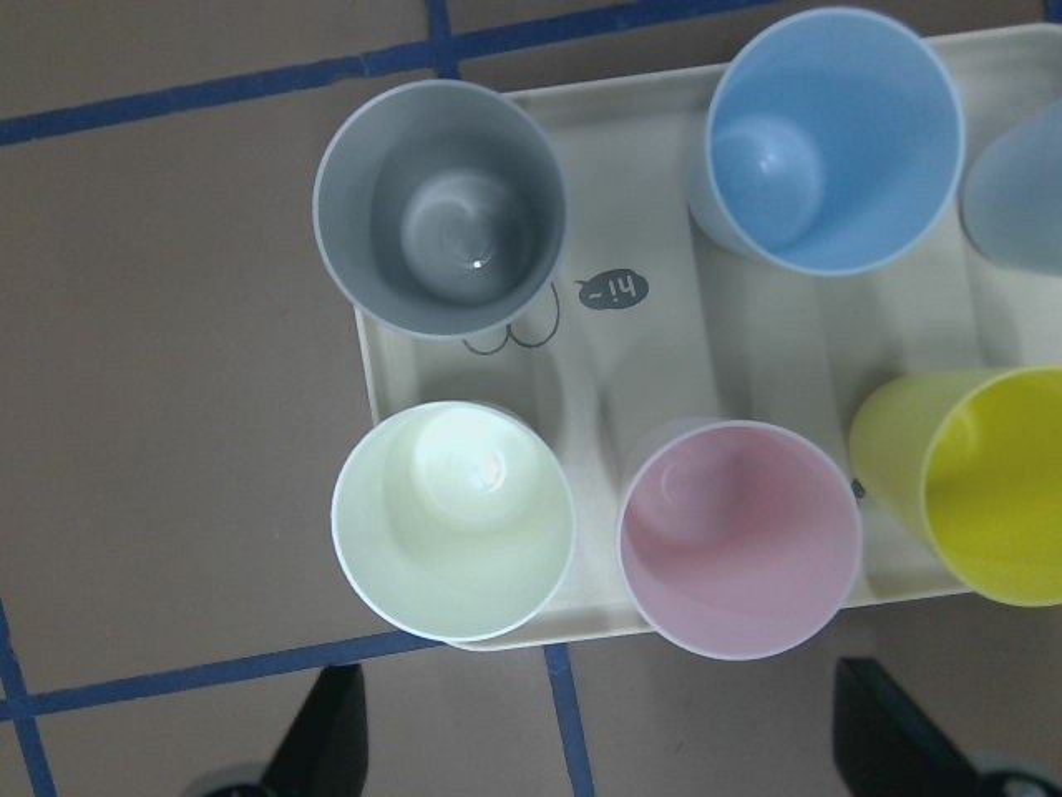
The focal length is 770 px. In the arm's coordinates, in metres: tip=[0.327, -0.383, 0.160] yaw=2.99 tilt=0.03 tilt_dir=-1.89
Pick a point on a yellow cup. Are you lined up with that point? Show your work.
Yellow cup: pixel (981, 480)
Going straight down, the gripper lands at: (576, 567)
Error right in the image ≈ 0.153 m
Error up in the image ≈ 0.014 m
Image right, in the arm's axes = (cos(yaw), sin(yaw)) = (cos(2.99), sin(2.99)) = (-0.989, 0.151)
Image up, in the arm's axes = (-sin(yaw), cos(yaw)) = (-0.151, -0.989)
Move = error right × image right + error up × image up = 0.153 × (-0.989, 0.151) + 0.014 × (-0.151, -0.989) = (-0.153, 0.009) m
Goal = tip + move = (0.327, -0.383) + (-0.153, 0.009) = (0.174, -0.374) m
Distance to move = √((-0.153)² + 0.009²) = 0.153 m
Lined up (within 0.02 m)? 0.153 ≥ 0.02, so no
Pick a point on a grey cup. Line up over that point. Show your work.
Grey cup: pixel (438, 208)
Going straight down, the gripper lands at: (576, 567)
Error right in the image ≈ -0.049 m
Error up in the image ≈ 0.122 m
Image right, in the arm's axes = (cos(yaw), sin(yaw)) = (cos(2.99), sin(2.99)) = (-0.989, 0.151)
Image up, in the arm's axes = (-sin(yaw), cos(yaw)) = (-0.151, -0.989)
Move = error right × image right + error up × image up = -0.049 × (-0.989, 0.151) + 0.122 × (-0.151, -0.989) = (0.030, -0.128) m
Goal = tip + move = (0.327, -0.383) + (0.030, -0.128) = (0.357, -0.511) m
Distance to move = √(0.030² + (-0.128)²) = 0.131 m
Lined up to begin with (within 0.02 m)? 0.131 ≥ 0.02, so no
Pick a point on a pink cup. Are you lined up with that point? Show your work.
Pink cup: pixel (739, 540)
Going straight down, the gripper lands at: (576, 567)
Error right in the image ≈ 0.063 m
Error up in the image ≈ -0.006 m (measured parallel to the ground, though from here the point appears above the landing spot)
Image right, in the arm's axes = (cos(yaw), sin(yaw)) = (cos(2.99), sin(2.99)) = (-0.989, 0.151)
Image up, in the arm's axes = (-sin(yaw), cos(yaw)) = (-0.151, -0.989)
Move = error right × image right + error up × image up = 0.063 × (-0.989, 0.151) + (-0.006) × (-0.151, -0.989) = (-0.061, 0.015) m
Goal = tip + move = (0.327, -0.383) + (-0.061, 0.015) = (0.266, -0.368) m
Distance to move = √((-0.061)² + 0.015²) = 0.063 m
Lined up (within 0.02 m)? 0.063 ≥ 0.02, so no
